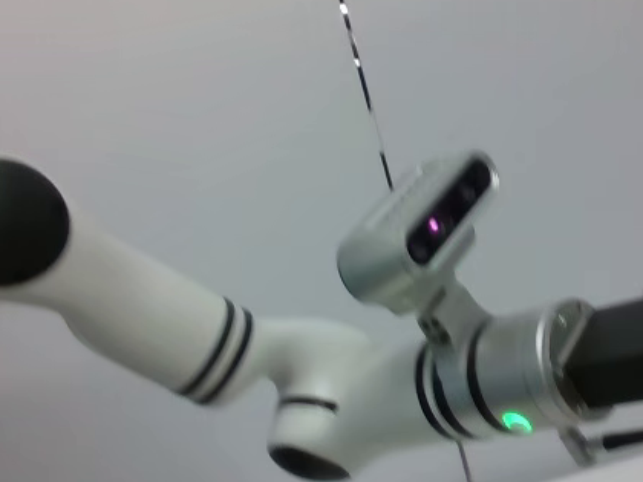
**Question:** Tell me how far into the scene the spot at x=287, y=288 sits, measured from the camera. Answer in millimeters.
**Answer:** 837

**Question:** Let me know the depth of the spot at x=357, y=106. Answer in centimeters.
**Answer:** 83.4

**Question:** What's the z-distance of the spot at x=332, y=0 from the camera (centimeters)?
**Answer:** 83.4

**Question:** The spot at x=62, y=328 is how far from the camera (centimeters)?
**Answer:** 82.1

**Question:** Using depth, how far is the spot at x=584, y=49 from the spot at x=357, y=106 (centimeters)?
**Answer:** 21.1

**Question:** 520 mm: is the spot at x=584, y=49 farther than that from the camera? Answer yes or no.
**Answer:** yes

